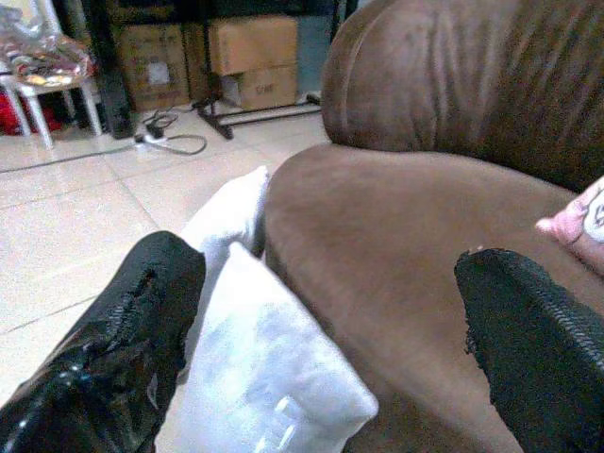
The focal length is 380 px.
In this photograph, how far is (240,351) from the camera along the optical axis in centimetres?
38.7

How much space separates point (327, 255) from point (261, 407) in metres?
0.193

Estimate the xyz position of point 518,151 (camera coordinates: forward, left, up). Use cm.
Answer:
(70.1, -39.6, 13.4)

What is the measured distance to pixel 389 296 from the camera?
0.409 metres

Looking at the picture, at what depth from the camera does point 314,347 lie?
0.367 meters

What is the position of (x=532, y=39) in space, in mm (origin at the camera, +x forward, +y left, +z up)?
(656, -395, 318)

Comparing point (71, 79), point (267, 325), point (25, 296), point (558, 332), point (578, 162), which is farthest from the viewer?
point (71, 79)

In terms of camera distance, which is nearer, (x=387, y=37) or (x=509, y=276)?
(x=509, y=276)

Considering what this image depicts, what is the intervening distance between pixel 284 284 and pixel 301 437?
0.215 meters

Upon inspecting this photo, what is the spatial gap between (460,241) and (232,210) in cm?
33.1

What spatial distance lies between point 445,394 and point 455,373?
0.021 meters

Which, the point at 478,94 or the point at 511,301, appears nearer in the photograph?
the point at 511,301

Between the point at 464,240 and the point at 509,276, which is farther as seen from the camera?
the point at 464,240

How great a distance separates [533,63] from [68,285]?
43.26 inches

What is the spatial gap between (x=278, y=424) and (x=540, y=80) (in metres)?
0.680

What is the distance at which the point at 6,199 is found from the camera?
4.058ft

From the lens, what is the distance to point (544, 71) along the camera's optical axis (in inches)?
25.54

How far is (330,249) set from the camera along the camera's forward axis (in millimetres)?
477

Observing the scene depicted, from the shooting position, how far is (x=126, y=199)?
126.4 centimetres

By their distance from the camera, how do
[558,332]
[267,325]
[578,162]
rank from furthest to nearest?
[578,162], [267,325], [558,332]

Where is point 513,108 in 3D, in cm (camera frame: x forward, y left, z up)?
(68.5, -37.9, 20.9)

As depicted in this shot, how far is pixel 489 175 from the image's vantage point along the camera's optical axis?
25.87 inches

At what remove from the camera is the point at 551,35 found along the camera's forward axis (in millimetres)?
641
